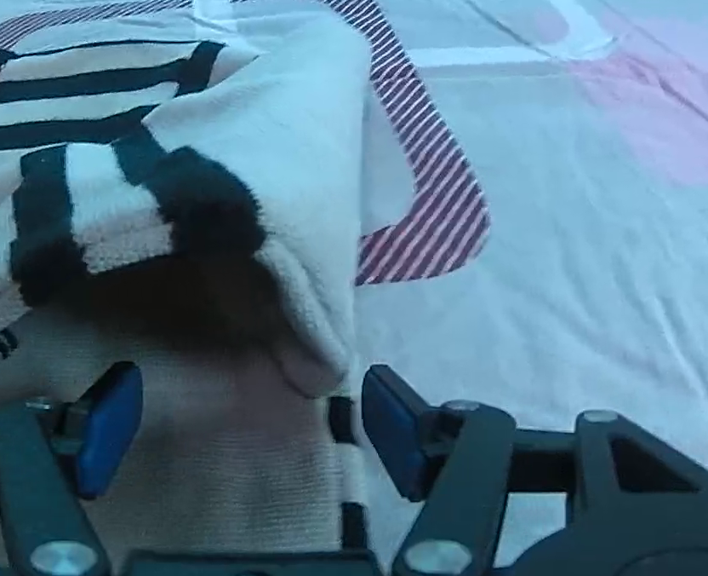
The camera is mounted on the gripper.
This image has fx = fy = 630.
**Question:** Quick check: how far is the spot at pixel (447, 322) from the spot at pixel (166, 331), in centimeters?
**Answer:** Roughly 9.4 cm in a straight line.

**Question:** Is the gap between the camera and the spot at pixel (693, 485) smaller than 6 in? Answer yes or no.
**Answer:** yes

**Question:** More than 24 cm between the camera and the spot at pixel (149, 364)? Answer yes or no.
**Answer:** no

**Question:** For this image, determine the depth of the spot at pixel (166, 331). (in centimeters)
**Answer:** I'd say 19.0 cm.

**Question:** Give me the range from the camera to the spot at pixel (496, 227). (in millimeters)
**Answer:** Depth: 249 mm.

